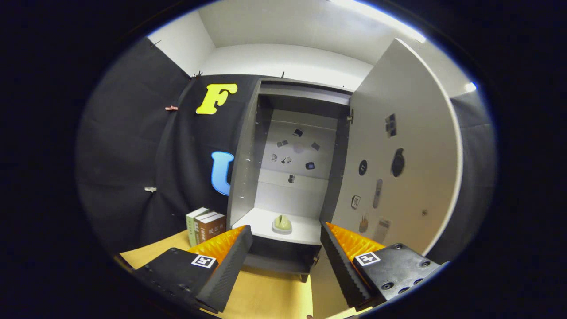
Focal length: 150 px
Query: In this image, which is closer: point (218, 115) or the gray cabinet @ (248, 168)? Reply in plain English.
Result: I'd say the gray cabinet @ (248, 168).
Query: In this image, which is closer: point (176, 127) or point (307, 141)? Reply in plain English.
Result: I'd say point (307, 141).
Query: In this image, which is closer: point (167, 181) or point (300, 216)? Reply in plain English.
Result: I'd say point (300, 216).
